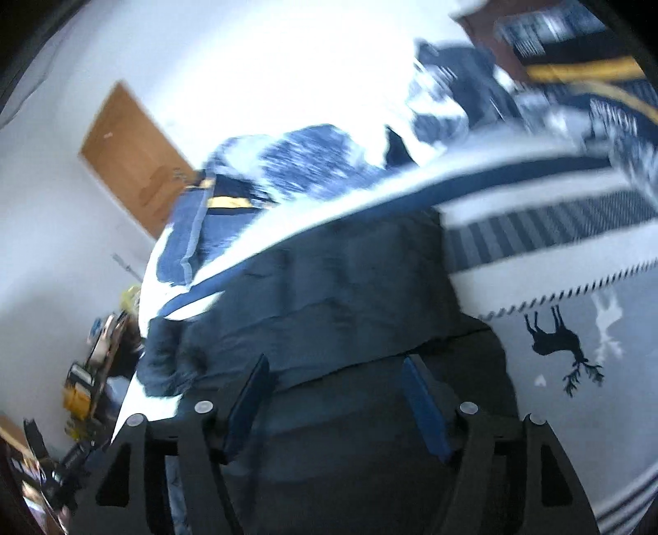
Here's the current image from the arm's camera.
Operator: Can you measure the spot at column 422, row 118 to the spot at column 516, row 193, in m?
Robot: About 0.323 metres.
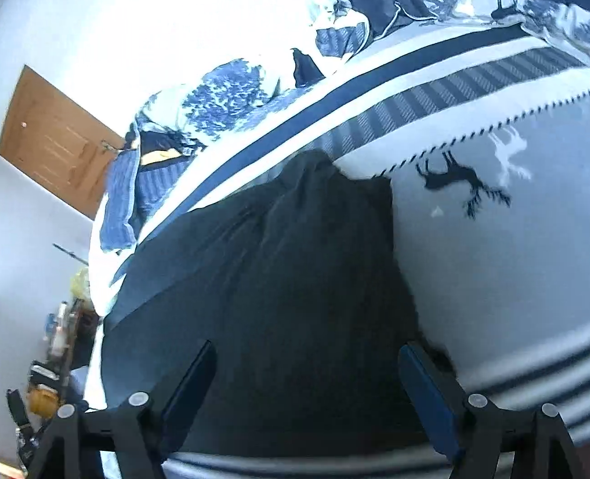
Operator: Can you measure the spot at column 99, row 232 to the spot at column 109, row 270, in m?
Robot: About 0.180 metres.
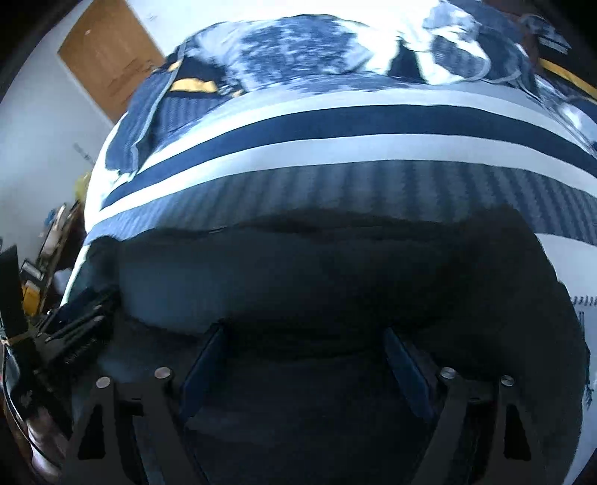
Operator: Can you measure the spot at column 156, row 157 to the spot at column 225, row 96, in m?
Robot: About 0.291 metres.
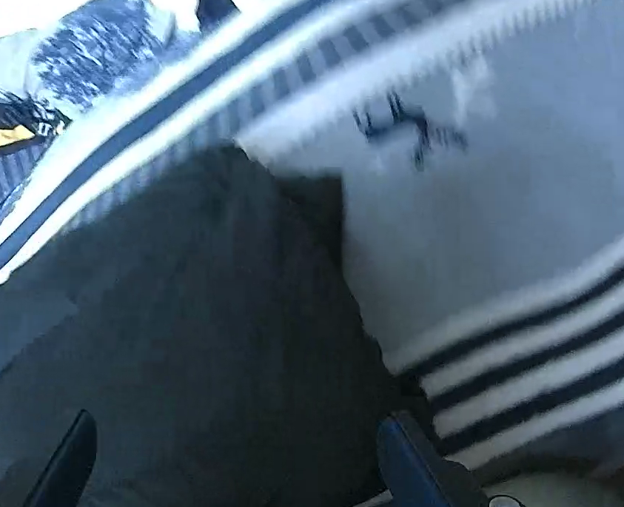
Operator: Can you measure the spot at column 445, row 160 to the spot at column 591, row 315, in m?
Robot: About 0.159 metres.
